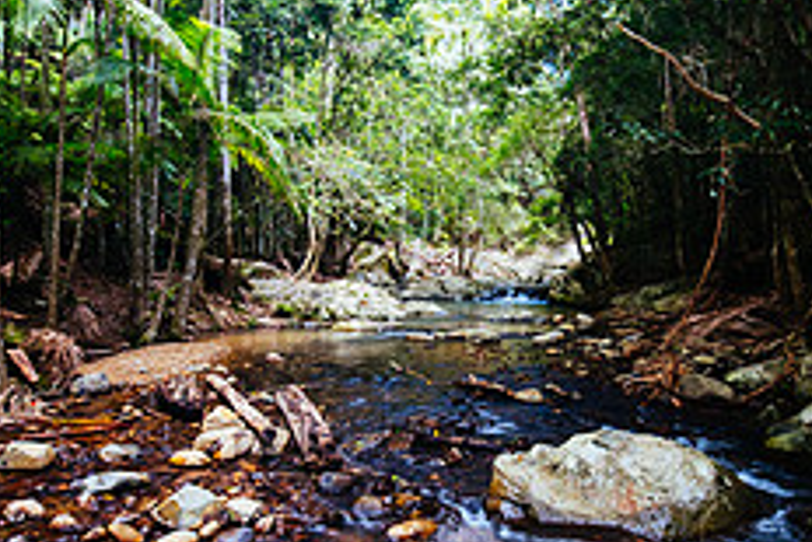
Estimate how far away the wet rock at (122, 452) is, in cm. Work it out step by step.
Edges: (97, 453), (141, 455)
Actual span ≈ 34.6 cm
Apparent span = √((141 − 97)² + (455 − 453)²) = 44 px
Focal length ≈ 560 px
Distance from the camera = focal length × actual span / apparent span = 560 × 34.6 / 44 = 440.4 cm
